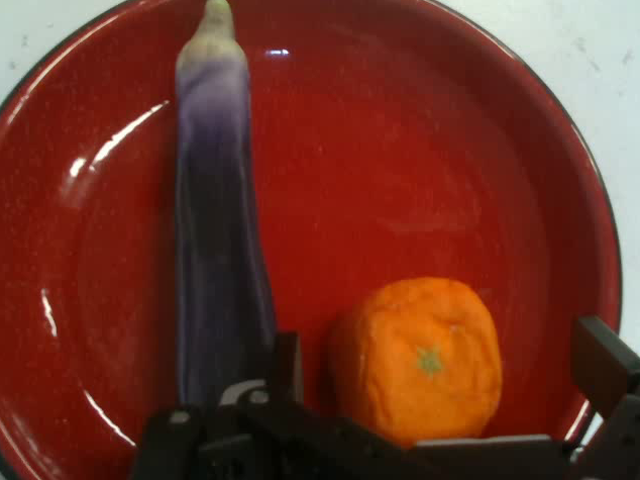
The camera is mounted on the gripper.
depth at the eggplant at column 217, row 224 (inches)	8.7
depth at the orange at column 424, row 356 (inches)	7.8
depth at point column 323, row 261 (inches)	10.1
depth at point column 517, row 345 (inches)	9.8
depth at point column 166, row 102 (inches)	10.8
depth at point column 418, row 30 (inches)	11.0
